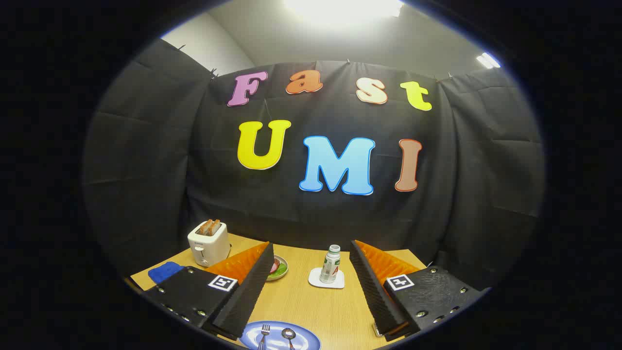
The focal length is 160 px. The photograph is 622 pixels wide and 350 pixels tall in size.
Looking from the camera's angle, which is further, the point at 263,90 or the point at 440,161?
the point at 263,90

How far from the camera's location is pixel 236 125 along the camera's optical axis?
786 millimetres

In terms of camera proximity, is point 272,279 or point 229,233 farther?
point 229,233

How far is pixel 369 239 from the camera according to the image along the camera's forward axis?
29.17 inches

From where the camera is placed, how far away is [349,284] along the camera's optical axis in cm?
48.8

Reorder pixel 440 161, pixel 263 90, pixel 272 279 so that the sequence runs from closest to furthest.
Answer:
pixel 272 279, pixel 440 161, pixel 263 90

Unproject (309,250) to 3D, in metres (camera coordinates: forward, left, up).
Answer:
(0.795, 0.027, -0.429)

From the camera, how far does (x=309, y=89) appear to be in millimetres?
716

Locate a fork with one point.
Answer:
(265, 333)

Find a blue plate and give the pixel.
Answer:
(302, 336)

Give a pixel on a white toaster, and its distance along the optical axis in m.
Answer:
(209, 242), 0.449 m

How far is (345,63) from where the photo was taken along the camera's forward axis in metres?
0.675

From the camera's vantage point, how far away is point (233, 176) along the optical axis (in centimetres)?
80.9

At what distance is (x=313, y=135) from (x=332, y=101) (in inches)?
9.17

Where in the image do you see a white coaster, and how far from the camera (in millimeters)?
(316, 279), 518 millimeters

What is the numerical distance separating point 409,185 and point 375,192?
0.626 feet

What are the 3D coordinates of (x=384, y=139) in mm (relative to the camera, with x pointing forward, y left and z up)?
(694, -337, 231)

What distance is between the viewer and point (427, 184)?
2.225ft

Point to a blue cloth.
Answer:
(165, 271)

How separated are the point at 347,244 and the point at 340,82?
98.8 centimetres

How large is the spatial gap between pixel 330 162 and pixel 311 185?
0.158 metres

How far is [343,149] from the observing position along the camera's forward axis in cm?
72.4
